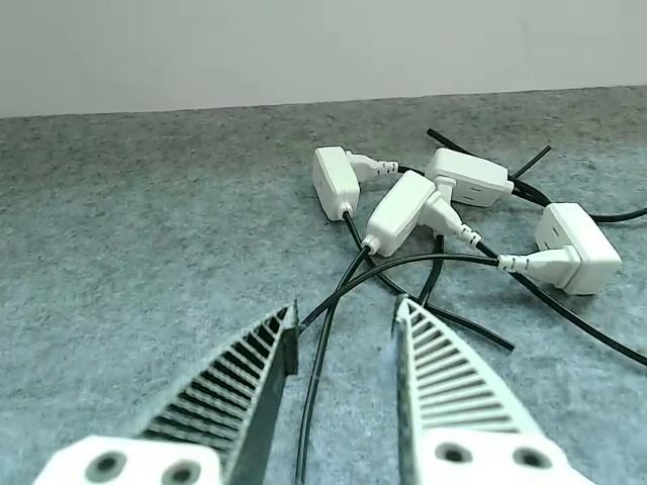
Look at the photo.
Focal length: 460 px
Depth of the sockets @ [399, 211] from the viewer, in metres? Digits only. 0.281
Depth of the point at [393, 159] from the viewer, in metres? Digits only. 0.391
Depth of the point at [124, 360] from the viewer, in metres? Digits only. 0.248
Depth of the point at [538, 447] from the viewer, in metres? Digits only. 0.077
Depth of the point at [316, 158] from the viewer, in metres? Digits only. 0.339
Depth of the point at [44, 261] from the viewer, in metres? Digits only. 0.314
